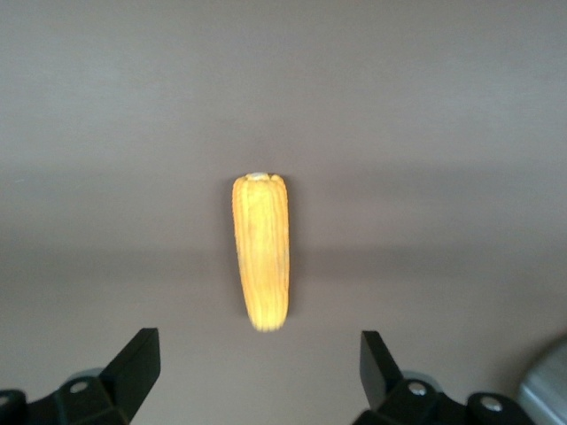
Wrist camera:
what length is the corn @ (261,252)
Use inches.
6.2in
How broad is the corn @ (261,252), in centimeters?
4.9cm
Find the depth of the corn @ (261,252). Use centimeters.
31.1cm
